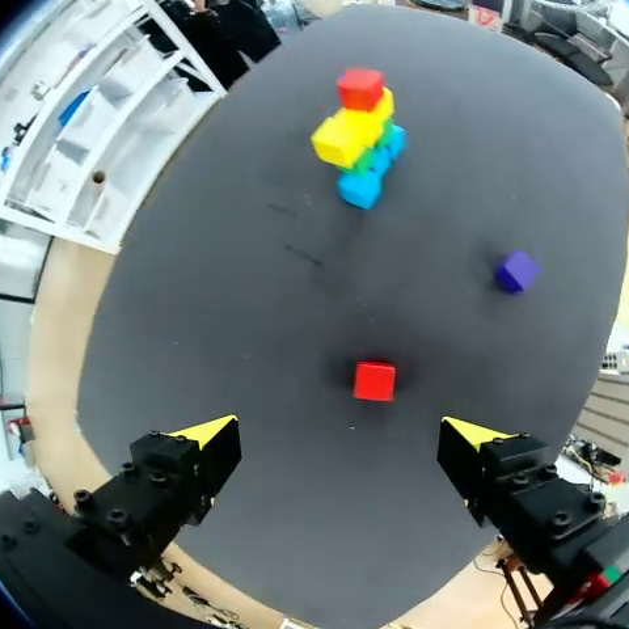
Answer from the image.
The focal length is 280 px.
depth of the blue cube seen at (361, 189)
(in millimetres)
245 mm
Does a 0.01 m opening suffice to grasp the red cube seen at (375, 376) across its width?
No
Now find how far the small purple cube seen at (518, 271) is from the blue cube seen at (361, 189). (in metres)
0.168 m
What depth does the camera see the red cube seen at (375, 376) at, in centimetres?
22.8 cm
